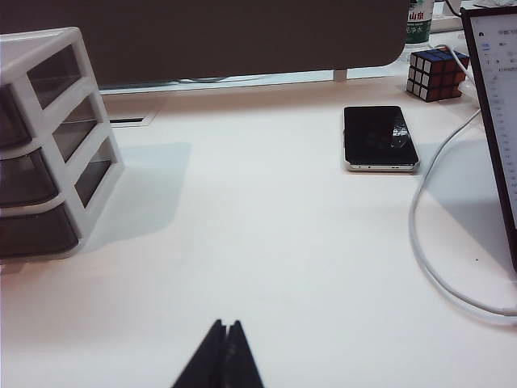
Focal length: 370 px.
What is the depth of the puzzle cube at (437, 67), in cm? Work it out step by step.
Real span ≈ 7.9 cm
Endpoints: (433, 100), (441, 47)
Apparent span = √((441 - 433)² + (100 - 47)²) = 54 px
Distance from the camera = focal length · real span / apparent span = 370 · 7.9 / 54 = 54.1 cm
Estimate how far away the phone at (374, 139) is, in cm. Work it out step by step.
Real span ≈ 7.6 cm
Endpoints: (343, 139), (411, 139)
Apparent span = 411 - 343 = 68 px
Distance from the camera = focal length · real span / apparent span = 370 · 7.6 / 68 = 41.4 cm
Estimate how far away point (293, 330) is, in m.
0.243
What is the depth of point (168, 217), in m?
0.356
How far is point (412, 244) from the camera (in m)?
0.299
